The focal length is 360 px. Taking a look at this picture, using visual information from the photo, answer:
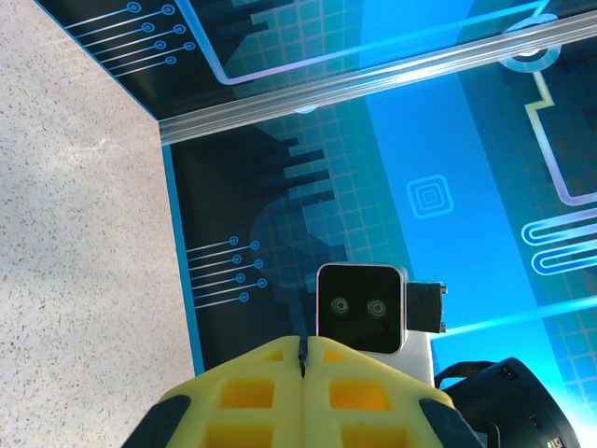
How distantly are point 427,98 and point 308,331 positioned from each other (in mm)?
510

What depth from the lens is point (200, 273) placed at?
0.70 m

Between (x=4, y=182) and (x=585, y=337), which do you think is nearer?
(x=4, y=182)

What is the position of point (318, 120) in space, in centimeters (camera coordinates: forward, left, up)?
(73.8, -4.1, 20.8)

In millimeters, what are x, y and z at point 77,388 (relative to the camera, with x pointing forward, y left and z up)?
(338, 208, -155)

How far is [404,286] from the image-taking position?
17.0 centimetres

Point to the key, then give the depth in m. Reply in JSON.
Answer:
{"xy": [301, 353], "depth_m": 0.079}

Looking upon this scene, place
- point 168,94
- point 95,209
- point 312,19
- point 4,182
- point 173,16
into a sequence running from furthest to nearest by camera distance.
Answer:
1. point 168,94
2. point 312,19
3. point 173,16
4. point 95,209
5. point 4,182

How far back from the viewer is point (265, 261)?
0.70 metres

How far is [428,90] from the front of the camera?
0.72 metres

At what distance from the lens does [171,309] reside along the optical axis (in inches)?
22.46

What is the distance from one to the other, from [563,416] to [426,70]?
0.67m

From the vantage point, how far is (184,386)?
0.216 feet

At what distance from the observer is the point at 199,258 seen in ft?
2.33

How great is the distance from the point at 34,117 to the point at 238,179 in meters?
0.40

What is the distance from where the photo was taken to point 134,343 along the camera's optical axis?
1.477 feet

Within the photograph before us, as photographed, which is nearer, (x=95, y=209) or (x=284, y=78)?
(x=95, y=209)

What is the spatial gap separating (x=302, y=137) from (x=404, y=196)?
0.23 metres
